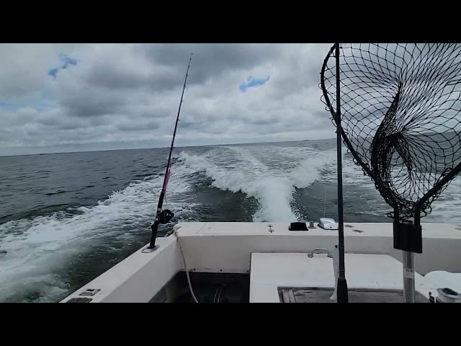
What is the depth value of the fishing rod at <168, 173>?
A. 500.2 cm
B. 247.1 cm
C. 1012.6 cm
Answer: B.
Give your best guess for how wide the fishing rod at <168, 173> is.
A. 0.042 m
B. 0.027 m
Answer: B.
